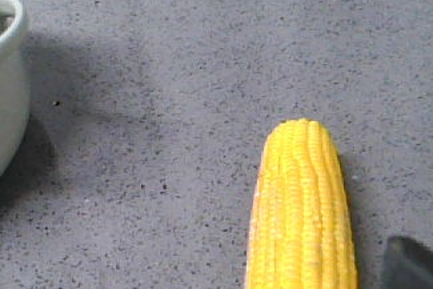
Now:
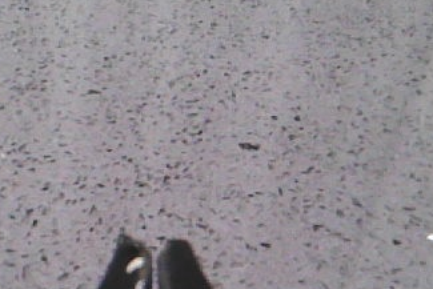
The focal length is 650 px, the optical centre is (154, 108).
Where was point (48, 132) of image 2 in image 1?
out of view
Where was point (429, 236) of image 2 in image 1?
out of view
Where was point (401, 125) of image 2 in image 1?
out of view
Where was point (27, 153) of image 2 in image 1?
out of view
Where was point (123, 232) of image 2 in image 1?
out of view
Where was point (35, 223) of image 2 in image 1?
out of view
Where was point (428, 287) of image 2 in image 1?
out of view
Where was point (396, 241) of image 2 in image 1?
out of view
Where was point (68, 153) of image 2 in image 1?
out of view
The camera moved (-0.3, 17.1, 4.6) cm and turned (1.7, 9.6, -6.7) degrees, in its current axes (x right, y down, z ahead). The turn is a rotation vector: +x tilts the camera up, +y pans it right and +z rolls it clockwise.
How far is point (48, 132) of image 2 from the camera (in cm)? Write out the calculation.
In image 1: out of view, so can't triangulate
Depth ≈ 20.1 cm
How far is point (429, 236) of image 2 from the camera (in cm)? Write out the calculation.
In image 1: out of view, so can't triangulate
Depth ≈ 17.6 cm
